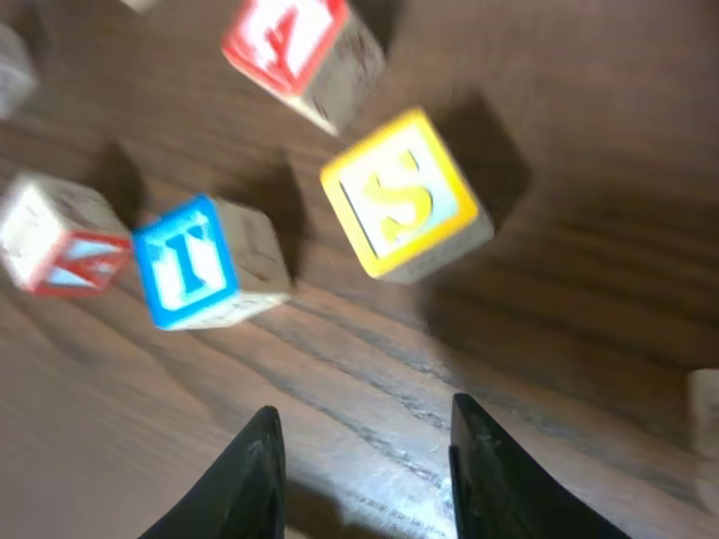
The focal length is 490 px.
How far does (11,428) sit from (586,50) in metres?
0.256

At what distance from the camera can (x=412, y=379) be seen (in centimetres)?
14.0

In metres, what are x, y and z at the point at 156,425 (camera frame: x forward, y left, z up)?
(0.174, 0.074, -0.057)

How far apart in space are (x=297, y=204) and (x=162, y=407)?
8.9 cm

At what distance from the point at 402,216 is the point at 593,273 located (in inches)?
2.09

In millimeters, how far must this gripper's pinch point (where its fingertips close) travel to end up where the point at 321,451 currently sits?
59

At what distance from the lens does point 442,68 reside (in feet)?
0.474

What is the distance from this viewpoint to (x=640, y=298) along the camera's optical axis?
0.396ft

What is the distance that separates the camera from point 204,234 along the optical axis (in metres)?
0.135

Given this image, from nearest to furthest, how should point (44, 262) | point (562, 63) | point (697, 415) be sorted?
1. point (697, 415)
2. point (562, 63)
3. point (44, 262)

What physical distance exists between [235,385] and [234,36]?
0.356 ft

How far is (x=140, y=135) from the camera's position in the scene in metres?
0.189

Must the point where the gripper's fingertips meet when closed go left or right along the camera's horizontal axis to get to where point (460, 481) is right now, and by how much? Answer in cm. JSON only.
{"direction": "right", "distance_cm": 2.0}

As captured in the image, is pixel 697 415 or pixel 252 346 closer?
pixel 697 415

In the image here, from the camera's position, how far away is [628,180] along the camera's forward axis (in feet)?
0.406

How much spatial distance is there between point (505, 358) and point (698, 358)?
44 millimetres

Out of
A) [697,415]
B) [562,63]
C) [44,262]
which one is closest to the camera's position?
[697,415]

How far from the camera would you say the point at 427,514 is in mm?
136

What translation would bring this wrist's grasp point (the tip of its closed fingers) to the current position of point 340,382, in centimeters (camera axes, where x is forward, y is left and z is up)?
(5.4, 0.4, 0.0)

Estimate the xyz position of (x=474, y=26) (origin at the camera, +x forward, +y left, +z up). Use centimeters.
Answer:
(14.2, -3.4, 7.1)

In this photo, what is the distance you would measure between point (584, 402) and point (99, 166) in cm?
19.4

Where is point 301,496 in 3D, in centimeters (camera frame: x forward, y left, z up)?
(15.1, 1.8, -7.1)

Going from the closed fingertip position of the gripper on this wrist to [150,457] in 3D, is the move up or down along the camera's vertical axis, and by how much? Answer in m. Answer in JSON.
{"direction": "down", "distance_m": 0.034}

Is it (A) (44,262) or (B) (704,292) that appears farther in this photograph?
(A) (44,262)

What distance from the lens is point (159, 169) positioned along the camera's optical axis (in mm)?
183

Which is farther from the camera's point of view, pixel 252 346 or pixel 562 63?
pixel 252 346

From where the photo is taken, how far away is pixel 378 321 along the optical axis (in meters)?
0.146
